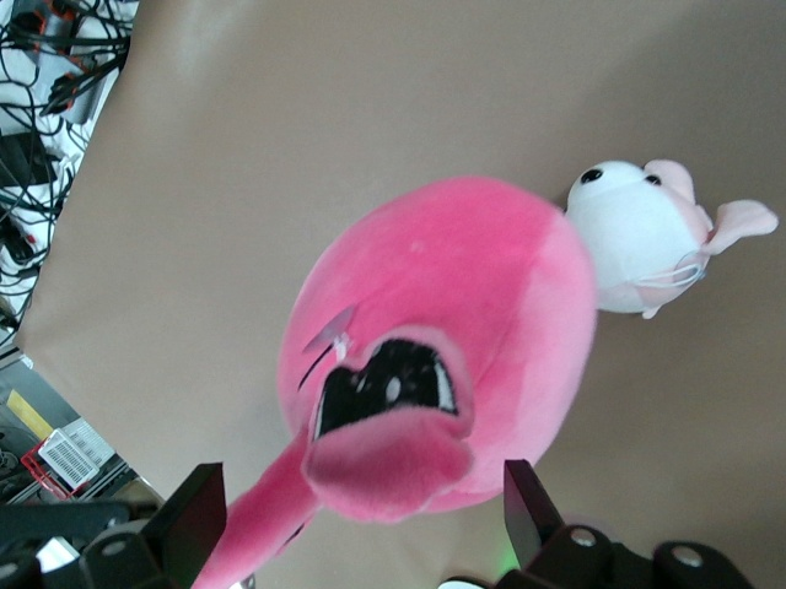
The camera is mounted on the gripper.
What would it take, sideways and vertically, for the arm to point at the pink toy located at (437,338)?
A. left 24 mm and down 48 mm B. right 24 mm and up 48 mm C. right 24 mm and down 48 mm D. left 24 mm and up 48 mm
B.
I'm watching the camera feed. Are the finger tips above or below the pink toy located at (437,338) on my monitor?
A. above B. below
B.
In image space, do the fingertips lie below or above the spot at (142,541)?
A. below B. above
B.
